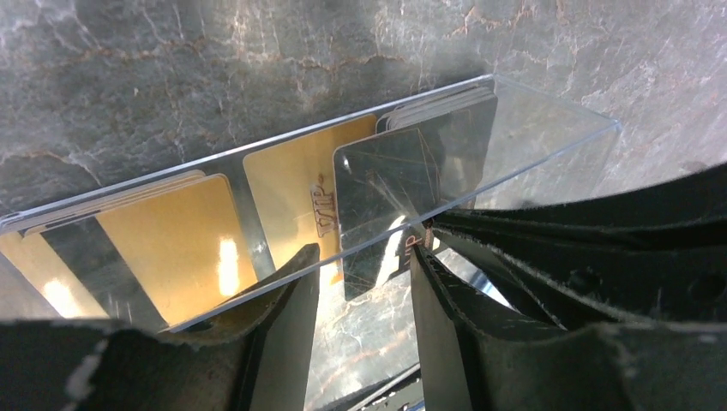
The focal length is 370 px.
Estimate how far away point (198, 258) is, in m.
0.13
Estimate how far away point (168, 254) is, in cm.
12.6
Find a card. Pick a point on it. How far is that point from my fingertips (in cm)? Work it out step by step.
Where the fingertips would meet: pixel (364, 252), depth ≈ 14.9 cm
Card: pixel (289, 169), depth ≈ 13.8 cm
Ahead = object depth − fingertip depth = 13.8 − 14.9 = -1.1 cm
Right of the fingertips ≈ -2.8 cm
Down from the fingertips ≈ -3.2 cm
Total distance = √(ahead² + right² + down²) = √((-1.1)² + (-2.8)² + (-3.2)²) = 4.4 cm
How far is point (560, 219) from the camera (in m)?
0.13
